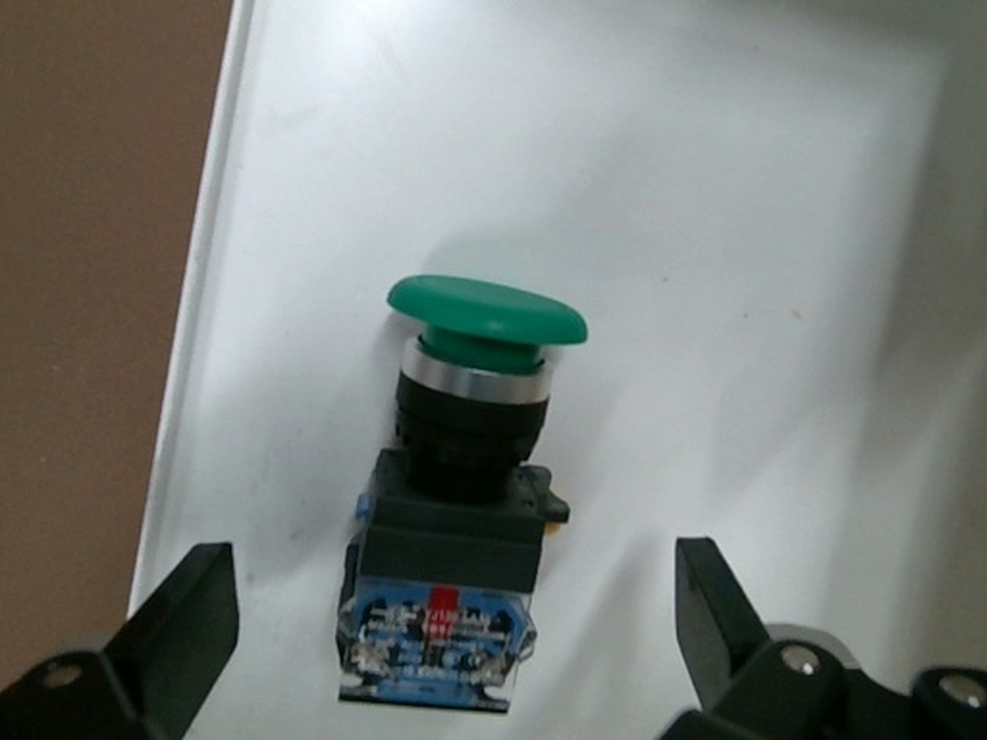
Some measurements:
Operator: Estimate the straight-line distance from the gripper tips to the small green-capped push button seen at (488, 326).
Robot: That's about 6 cm.
